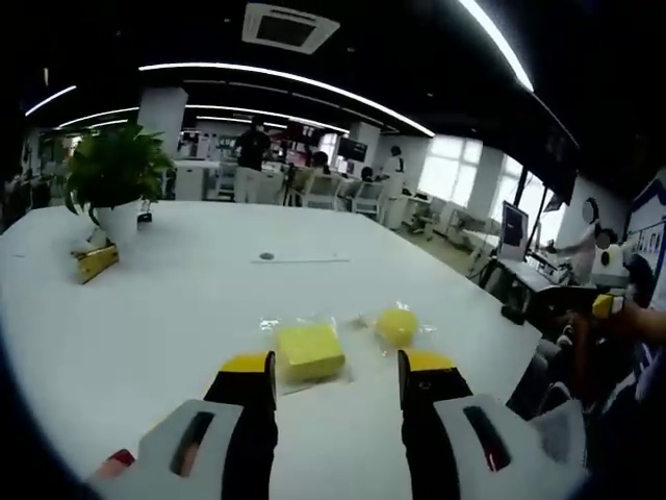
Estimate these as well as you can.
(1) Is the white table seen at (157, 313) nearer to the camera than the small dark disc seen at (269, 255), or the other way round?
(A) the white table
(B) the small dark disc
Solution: A
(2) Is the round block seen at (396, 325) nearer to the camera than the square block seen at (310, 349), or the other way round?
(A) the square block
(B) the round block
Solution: A
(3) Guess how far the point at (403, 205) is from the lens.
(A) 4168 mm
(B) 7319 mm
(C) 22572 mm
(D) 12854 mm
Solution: A
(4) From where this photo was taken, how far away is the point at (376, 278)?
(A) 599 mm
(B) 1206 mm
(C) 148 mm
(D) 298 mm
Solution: A
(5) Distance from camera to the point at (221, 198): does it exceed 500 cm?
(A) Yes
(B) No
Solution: B
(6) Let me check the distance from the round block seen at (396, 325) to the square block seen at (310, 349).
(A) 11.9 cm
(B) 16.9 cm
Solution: B
